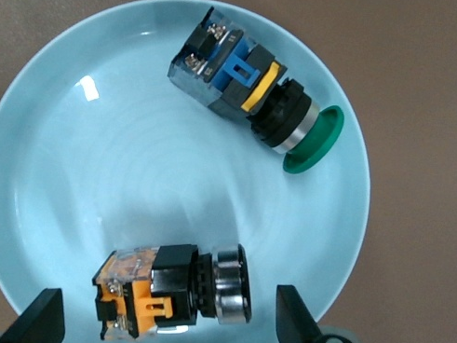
<question>Planning a pinch grasp on the green cap: how wide is it?</question>
<answer>approx. 1.2 centimeters</answer>
<question>Nearer to camera: the orange switch, or the light blue plate?</question>
<answer>the orange switch</answer>
